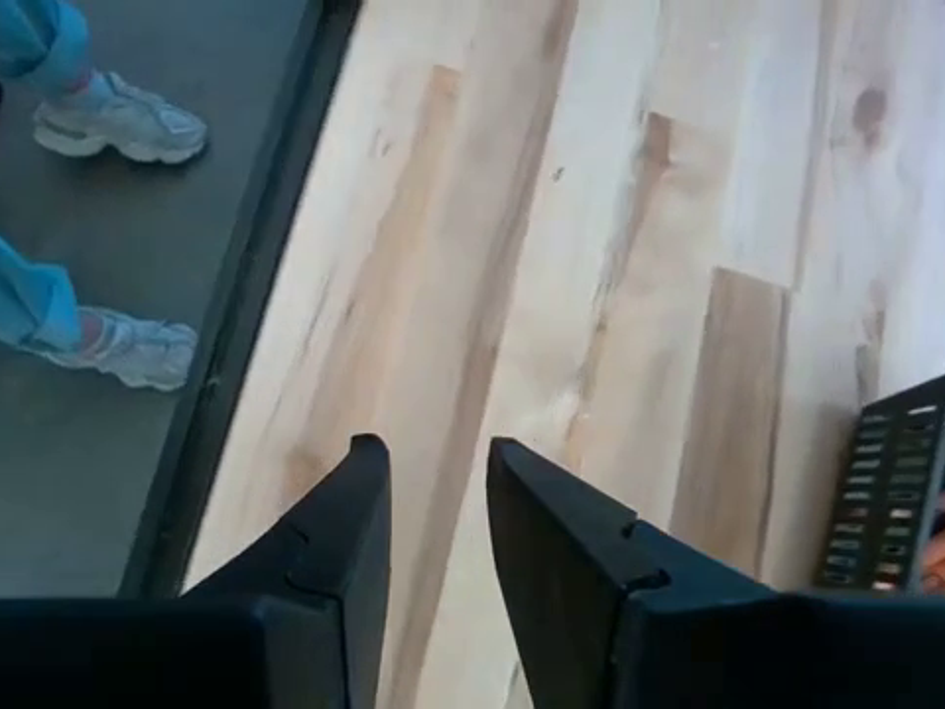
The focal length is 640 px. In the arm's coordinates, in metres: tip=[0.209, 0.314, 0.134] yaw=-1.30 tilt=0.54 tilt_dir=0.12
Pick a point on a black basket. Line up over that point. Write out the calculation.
Black basket: pixel (930, 436)
Where the gripper would land: (381, 465)
Error right in the image ≈ 0.198 m
Error up in the image ≈ 0.011 m
Image right, in the arm's axes = (cos(yaw), sin(yaw)) = (cos(-1.30), sin(-1.30)) = (0.267, -0.964)
Image up, in the arm's axes = (-sin(yaw), cos(yaw)) = (0.964, 0.267)
Move = error right × image right + error up × image up = 0.198 × (0.267, -0.964) + 0.011 × (0.964, 0.267) = (0.063, -0.188) m
Target = tip + move = (0.209, 0.314) + (0.063, -0.188) = (0.272, 0.126) m
Distance to move = √(0.063² + (-0.188)²) = 0.198 m
Lined up to begin with (within 0.02 m)? 0.198 ≥ 0.02, so no
